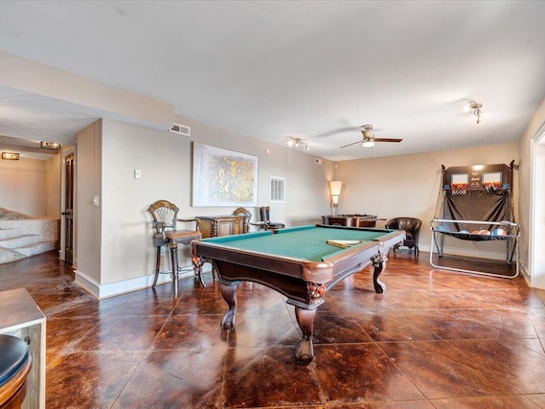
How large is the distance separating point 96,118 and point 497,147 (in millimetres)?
7545

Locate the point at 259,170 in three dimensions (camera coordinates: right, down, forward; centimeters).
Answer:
(-29, -72, 533)

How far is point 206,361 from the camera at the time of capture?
6.28 feet

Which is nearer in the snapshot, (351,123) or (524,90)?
(524,90)

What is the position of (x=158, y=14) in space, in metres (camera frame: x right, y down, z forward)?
(-0.83, -1.37, 1.83)

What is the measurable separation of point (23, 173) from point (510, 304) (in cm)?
1109

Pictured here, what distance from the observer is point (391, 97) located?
3.27 m

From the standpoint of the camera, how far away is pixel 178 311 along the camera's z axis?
2.78 metres

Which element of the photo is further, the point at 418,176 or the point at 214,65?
the point at 418,176

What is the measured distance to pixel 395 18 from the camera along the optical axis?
1.89m

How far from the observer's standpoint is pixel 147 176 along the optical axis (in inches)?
143

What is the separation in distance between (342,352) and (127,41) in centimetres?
312

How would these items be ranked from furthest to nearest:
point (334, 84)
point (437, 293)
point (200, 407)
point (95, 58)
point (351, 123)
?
point (351, 123), point (437, 293), point (334, 84), point (95, 58), point (200, 407)

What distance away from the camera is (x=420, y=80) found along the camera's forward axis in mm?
2838

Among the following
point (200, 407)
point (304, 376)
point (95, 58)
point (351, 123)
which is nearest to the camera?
point (200, 407)

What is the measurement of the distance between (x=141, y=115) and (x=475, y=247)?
7118mm

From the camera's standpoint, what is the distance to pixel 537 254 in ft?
12.4

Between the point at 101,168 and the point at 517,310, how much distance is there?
5.20 metres

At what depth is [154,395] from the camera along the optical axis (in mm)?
1575

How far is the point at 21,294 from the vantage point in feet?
4.35

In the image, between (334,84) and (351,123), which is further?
(351,123)

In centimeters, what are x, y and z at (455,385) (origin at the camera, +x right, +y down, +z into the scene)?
(120, 119, 172)

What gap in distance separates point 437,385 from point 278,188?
457cm
